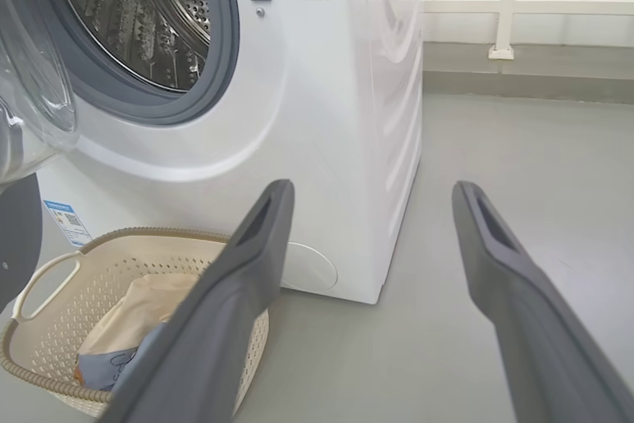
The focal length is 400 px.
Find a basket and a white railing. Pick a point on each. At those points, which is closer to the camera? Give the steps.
Basket: pixel (134, 253), depth: about 61.8 cm
White railing: pixel (509, 5), depth: about 115.6 cm
Depths: 61.8 < 115.6
Answer: basket
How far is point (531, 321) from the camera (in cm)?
6.9
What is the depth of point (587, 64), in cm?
115.5
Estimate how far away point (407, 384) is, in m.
0.525
